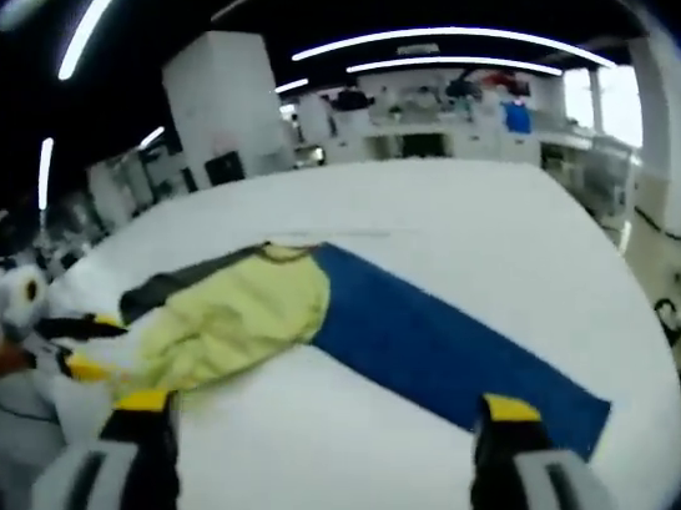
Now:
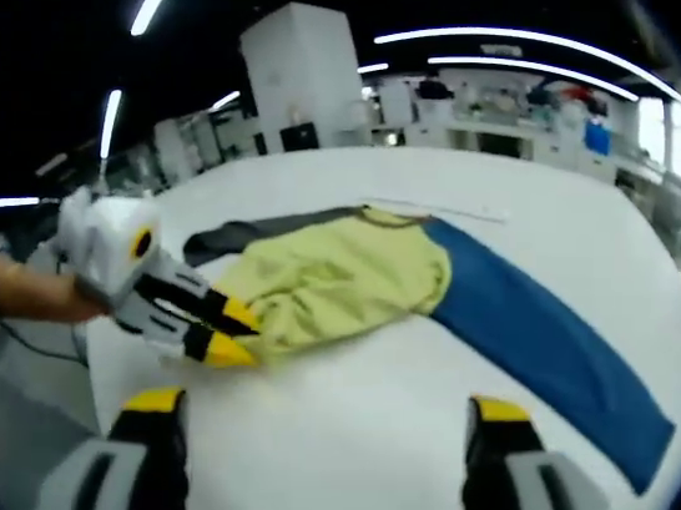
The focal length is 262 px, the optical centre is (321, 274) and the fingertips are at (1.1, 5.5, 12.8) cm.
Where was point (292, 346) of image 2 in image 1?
[196, 383]
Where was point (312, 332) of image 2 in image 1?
[211, 370]
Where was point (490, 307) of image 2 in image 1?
[368, 326]
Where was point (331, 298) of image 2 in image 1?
[224, 339]
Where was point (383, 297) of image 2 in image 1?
[265, 333]
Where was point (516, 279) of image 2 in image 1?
[399, 294]
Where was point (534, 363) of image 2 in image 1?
[412, 374]
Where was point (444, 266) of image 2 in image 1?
[324, 294]
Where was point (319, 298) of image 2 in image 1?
[216, 340]
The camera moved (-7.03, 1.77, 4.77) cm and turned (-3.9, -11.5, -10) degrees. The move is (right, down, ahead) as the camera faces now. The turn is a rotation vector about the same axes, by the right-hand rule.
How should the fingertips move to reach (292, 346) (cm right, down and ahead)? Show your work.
Same point in image 1: (196, 383)
Lens distortion: too large to triangulate
Depth ≈ 22.4 cm
Right of the camera ≈ -2.6 cm
Down from the camera ≈ 6.3 cm
Offset = (right, down, depth) - fingertips = (-2.6, 6.3, 22.4) - (1.1, 5.5, 12.8) = (-3.7, 0.8, 9.6) cm
If I closed now, would that point be between the fingertips? no
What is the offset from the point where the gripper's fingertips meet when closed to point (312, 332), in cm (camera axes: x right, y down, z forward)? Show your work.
Same point in image 1: (211, 370)
Lens distortion: too large to triangulate
Depth ≈ 22.7 cm
Right of the camera = (x - centre x) * depth / focal length = (312 - 321) * 22.7 / 262 = -0.8 cm
Down from the camera = (y - centre y) * depth / focal length = (332 - 274) * 22.7 / 262 = 5.0 cm
Offset = (right, down, depth) - fingertips = (-0.8, 5.0, 22.7) - (1.1, 5.5, 12.8) = (-1.9, -0.5, 9.9) cm
If I closed now, would that point be between the fingertips? no
